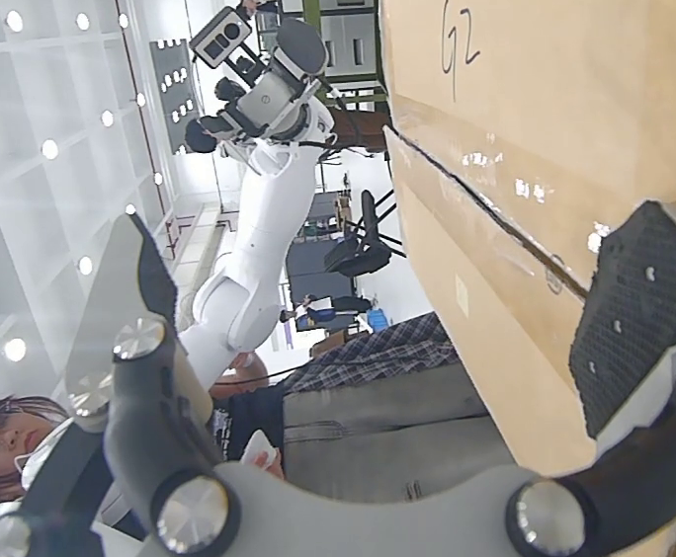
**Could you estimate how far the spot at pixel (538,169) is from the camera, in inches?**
The depth is 6 inches.

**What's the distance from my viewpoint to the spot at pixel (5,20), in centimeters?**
It's roughly 446 centimeters from the lens.

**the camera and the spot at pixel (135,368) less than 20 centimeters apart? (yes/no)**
yes

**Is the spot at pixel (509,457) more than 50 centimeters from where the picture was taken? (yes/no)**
yes

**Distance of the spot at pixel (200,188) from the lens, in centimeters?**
619 centimeters.

